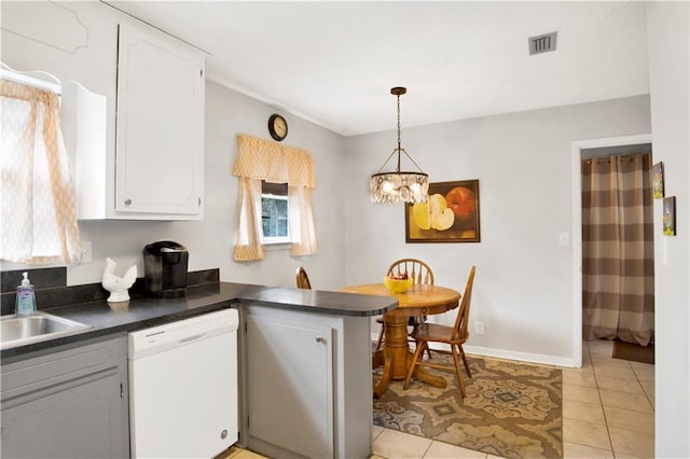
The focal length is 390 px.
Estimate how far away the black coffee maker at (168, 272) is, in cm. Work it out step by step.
Edges: (165, 240), (165, 297)
True size ≈ 33.0 cm
Size in the image = 297 - 240 = 57 px
Distance = focal length × true size / size in the image = 390 × 33.0 / 57 = 225.8 cm
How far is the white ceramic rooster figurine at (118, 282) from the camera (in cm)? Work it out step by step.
Edges: (109, 257), (109, 302)
True size ≈ 24.1 cm
Size in the image = 302 - 257 = 45 px
Distance = focal length × true size / size in the image = 390 × 24.1 / 45 = 208.9 cm
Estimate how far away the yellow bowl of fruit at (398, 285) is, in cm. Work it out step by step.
Edges: (383, 281), (413, 284)
True size ≈ 23.2 cm
Size in the image = √((413 - 383)² + (284 - 281)²) = 30 px
Distance = focal length × true size / size in the image = 390 × 23.2 / 30 = 301.6 cm
